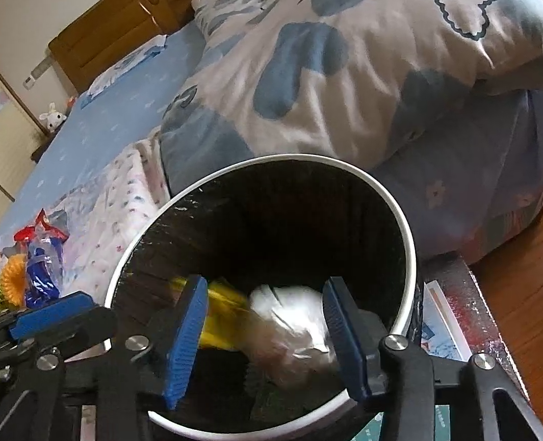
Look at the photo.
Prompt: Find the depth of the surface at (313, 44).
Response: roughly 30 centimetres

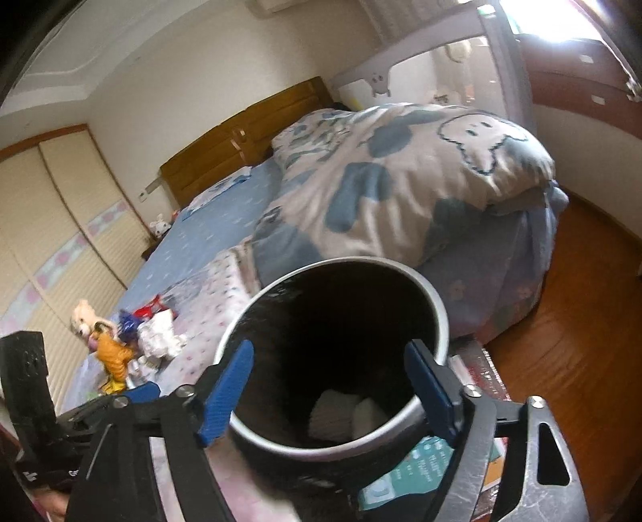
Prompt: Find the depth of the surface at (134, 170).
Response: roughly 183 centimetres

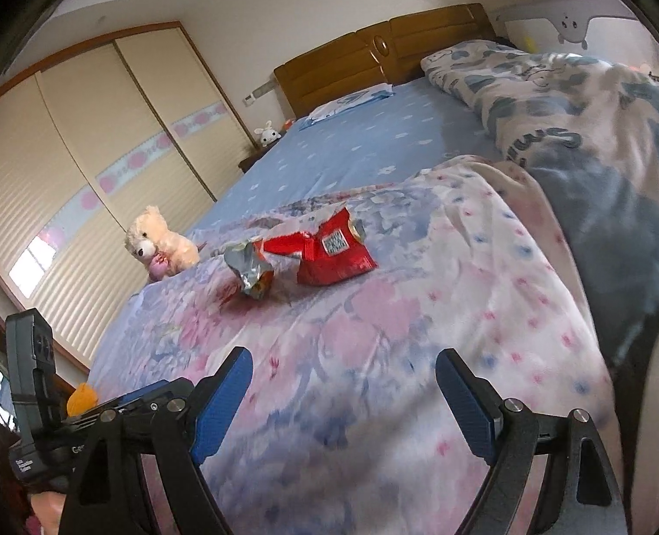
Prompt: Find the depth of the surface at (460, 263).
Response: roughly 18 centimetres

